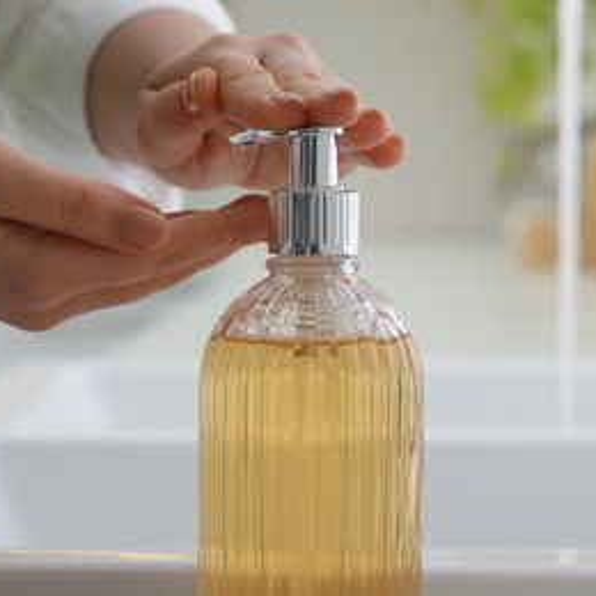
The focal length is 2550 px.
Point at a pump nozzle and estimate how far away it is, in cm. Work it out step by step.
Pixel: (310, 195)
Opposite edges: (289, 131), (328, 253)
Apparent span = √((328 - 289)² + (253 - 131)²) = 128 px
Physical span ≈ 5.0 cm
Distance = focal length · physical span / apparent span = 2550 · 5.0 / 128 = 99.6 cm
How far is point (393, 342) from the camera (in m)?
1.013
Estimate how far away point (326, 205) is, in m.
1.000
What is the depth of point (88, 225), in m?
0.956
